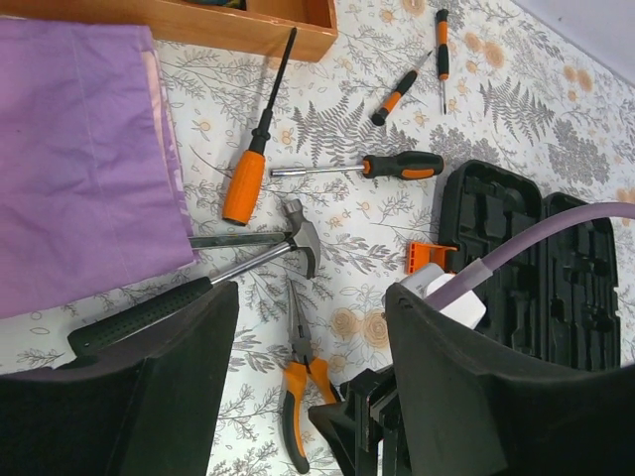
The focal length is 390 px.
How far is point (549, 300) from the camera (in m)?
0.462
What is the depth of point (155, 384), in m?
0.076
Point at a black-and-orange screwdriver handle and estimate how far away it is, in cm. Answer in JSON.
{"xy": [409, 166], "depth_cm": 40.6}
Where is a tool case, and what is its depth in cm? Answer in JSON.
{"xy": [550, 301], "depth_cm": 49.0}
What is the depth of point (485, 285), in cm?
44.9
